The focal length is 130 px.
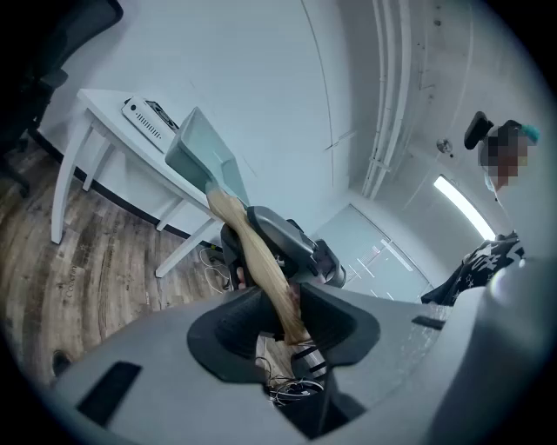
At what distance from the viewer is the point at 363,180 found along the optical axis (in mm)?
2703

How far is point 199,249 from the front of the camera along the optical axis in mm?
1452

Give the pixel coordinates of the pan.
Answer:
(204,152)

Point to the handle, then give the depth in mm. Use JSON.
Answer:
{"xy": [262, 262], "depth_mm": 104}

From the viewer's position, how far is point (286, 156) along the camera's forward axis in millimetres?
1368

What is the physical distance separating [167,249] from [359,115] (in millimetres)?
2969

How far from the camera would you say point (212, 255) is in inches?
61.51

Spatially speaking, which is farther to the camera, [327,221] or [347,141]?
[327,221]

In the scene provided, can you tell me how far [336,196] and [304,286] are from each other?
2.926 metres

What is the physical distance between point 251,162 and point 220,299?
4.284ft

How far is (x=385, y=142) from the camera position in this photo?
1424 mm

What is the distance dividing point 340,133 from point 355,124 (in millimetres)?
371

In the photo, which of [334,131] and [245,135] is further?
[334,131]

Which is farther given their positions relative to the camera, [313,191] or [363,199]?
[363,199]

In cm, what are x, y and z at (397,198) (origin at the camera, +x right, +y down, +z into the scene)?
(253.6, -50.7, 223.5)

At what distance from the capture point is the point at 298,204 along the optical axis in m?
2.103

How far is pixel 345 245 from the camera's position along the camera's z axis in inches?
94.76

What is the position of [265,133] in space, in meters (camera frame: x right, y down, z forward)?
(-0.128, -0.818, 1.069)

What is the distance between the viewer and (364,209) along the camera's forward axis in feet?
8.176
